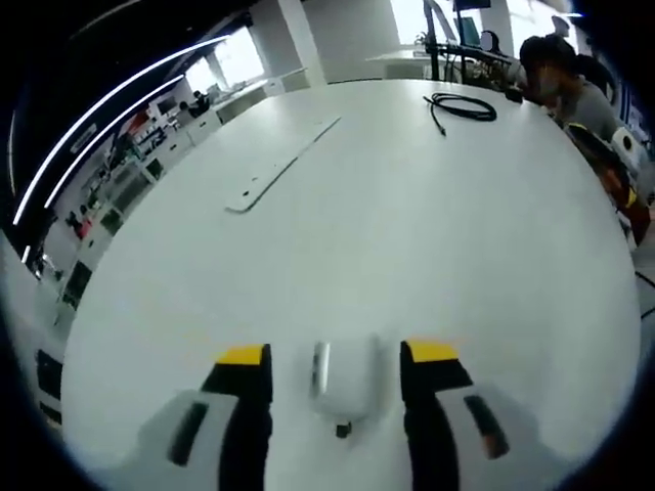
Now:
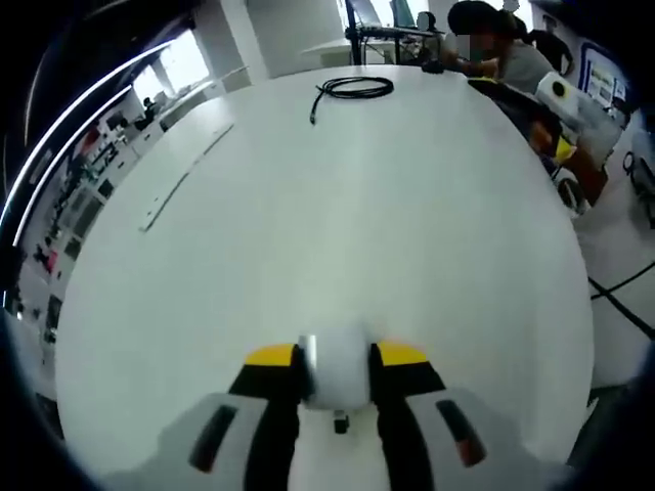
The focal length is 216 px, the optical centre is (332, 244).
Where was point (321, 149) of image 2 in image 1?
[441, 170]
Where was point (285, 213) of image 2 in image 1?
[420, 237]
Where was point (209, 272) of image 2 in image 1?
[322, 294]
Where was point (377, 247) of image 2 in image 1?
[513, 288]
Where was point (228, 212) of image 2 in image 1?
[342, 222]
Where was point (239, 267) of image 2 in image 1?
[370, 295]
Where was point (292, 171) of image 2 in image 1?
[415, 188]
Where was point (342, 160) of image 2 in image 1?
[466, 186]
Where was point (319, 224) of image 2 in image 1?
[460, 257]
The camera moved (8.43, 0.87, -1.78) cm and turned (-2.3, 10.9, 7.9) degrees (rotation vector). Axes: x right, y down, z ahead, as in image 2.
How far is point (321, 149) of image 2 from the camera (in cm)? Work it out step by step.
Match in image 1: (441, 170)
Lens distortion: too large to triangulate
Depth ≈ 25.2 cm
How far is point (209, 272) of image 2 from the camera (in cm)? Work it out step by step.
Match in image 1: (322, 294)
Lens distortion: too large to triangulate
Depth ≈ 18.2 cm
